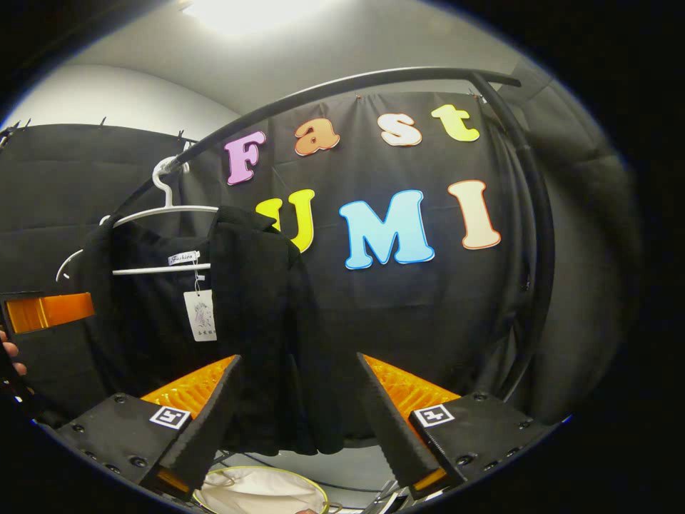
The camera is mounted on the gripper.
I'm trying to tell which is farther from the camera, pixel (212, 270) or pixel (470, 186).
pixel (470, 186)
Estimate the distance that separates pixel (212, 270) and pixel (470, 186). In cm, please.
91.3 cm
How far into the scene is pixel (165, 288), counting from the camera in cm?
26.6 cm
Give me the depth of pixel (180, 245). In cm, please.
29.2 cm
